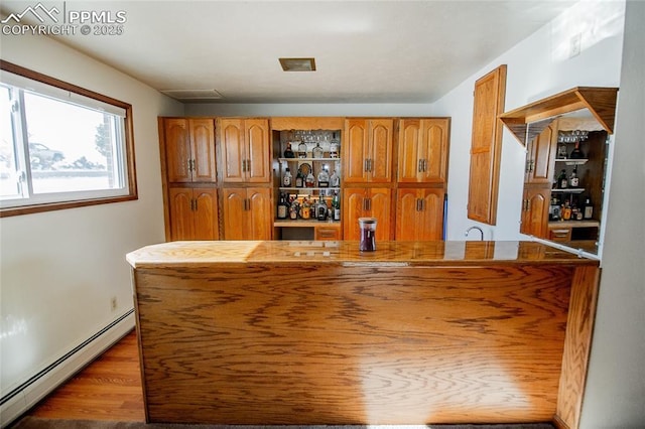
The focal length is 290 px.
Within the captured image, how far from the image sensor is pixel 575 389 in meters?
1.52

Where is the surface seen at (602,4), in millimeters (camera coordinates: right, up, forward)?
(1331, 1000, 1396)

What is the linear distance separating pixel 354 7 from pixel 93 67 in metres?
2.16

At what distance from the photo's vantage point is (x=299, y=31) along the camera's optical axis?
75.6 inches

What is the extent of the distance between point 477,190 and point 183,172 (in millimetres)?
3215

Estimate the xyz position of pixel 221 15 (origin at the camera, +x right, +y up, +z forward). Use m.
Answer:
(-0.59, 1.17, 1.72)

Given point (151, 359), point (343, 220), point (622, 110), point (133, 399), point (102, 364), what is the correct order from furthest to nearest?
1. point (343, 220)
2. point (102, 364)
3. point (133, 399)
4. point (151, 359)
5. point (622, 110)

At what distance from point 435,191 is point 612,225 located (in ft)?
7.22

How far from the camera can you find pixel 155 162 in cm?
335

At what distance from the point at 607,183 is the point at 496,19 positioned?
1127 millimetres

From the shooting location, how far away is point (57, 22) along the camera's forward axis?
181cm

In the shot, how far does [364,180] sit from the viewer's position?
11.7ft

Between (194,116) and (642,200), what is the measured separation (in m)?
4.07

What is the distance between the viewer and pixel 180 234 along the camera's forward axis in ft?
11.9

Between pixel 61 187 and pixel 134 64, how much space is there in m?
1.18

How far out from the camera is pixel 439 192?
11.6 feet

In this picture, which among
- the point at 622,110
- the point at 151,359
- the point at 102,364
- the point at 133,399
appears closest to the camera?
the point at 622,110

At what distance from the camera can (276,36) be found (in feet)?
6.52

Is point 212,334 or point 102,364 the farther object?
point 102,364

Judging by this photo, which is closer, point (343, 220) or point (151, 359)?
point (151, 359)

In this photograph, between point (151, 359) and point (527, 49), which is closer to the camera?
point (151, 359)

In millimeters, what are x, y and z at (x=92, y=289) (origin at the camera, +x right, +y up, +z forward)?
(-1844, -601, 2350)

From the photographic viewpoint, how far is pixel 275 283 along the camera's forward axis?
1487mm
